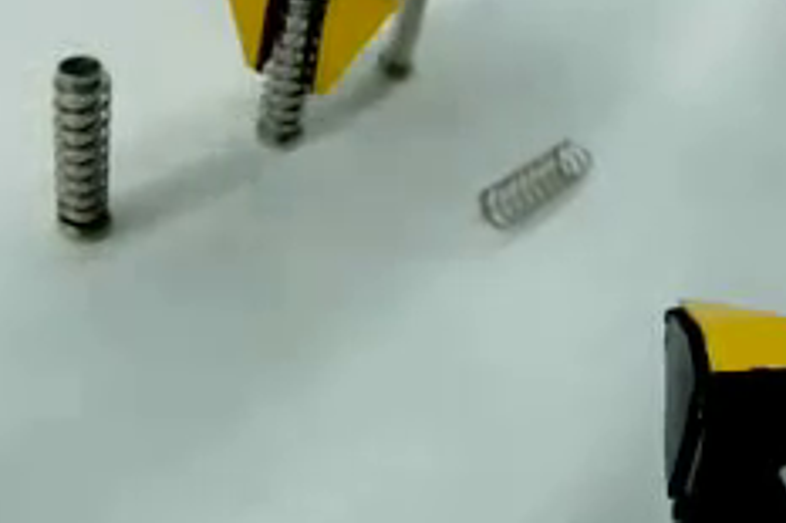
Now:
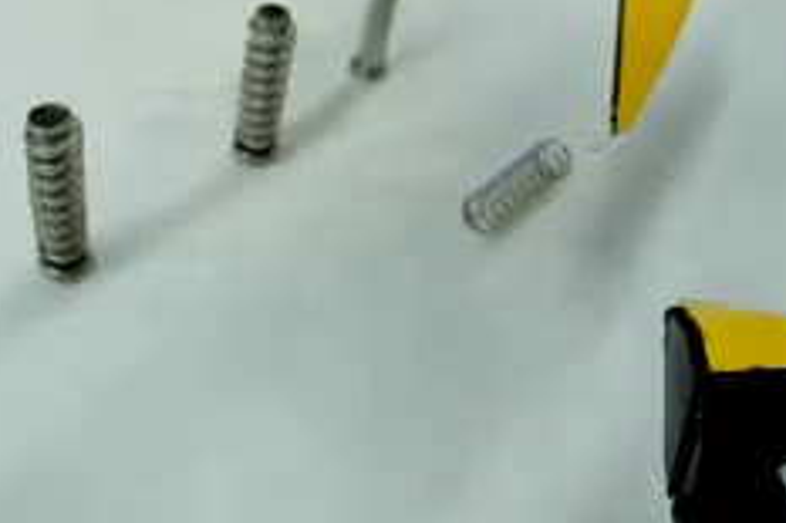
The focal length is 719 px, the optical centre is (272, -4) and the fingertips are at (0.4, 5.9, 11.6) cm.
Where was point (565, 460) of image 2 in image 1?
[572, 461]
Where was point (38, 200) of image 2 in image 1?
[62, 154]
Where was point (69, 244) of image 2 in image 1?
[90, 201]
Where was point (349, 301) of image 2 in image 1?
[363, 285]
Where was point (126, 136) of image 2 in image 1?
[151, 118]
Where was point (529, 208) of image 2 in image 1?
[547, 206]
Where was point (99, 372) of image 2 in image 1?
[110, 340]
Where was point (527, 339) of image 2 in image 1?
[541, 338]
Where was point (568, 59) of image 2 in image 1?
[591, 66]
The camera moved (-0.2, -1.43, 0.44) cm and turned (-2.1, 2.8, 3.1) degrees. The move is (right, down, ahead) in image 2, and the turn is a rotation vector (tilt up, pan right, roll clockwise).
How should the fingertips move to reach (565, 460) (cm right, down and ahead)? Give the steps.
Match in image 1: (572, 461)
Lens distortion: too large to triangulate
Estimated depth: about 15.3 cm
Right of the camera: about 7.9 cm
Down from the camera: about 12.6 cm
Offset = (right, down, depth) - fingertips = (7.9, 12.6, 15.3) - (0.4, 5.9, 11.6) = (7.5, 6.7, 3.7) cm
Between the fingers? no
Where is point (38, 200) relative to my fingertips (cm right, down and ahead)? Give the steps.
Match in image 1: (62, 154)
Lens distortion: too large to triangulate
Estimated depth: about 17.9 cm
Right of the camera: about -6.2 cm
Down from the camera: about 5.4 cm
Offset = (right, down, depth) - fingertips = (-6.2, 5.4, 17.9) - (0.4, 5.9, 11.6) = (-6.6, -0.5, 6.3) cm
Between the fingers? no
